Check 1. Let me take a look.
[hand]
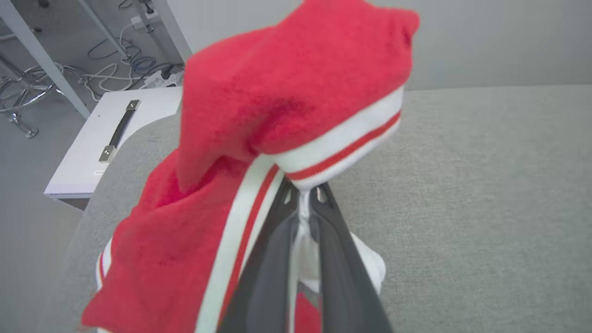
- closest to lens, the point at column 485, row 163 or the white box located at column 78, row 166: the point at column 485, row 163
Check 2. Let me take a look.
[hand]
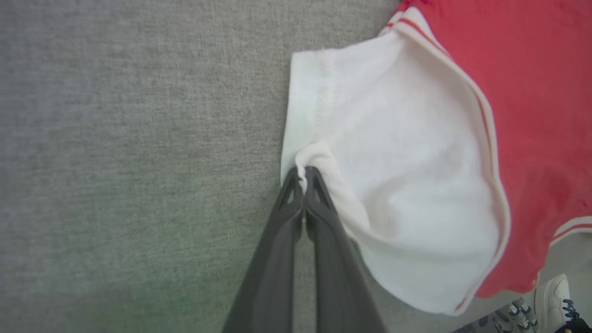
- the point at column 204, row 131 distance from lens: 3.5 inches
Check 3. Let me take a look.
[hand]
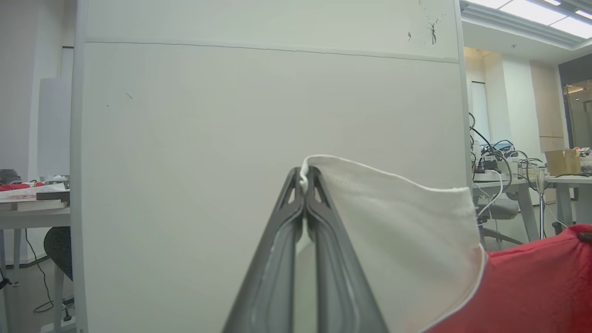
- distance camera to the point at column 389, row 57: 25.9 inches
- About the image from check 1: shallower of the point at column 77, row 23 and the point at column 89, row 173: the point at column 89, row 173
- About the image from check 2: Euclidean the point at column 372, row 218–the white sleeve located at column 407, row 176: 1.1 inches
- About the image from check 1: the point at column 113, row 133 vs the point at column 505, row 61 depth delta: 4.1 inches
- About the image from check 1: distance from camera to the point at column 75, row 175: 19.8 inches
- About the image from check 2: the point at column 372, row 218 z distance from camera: 4.3 inches
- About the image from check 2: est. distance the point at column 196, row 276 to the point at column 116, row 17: 4.1 inches
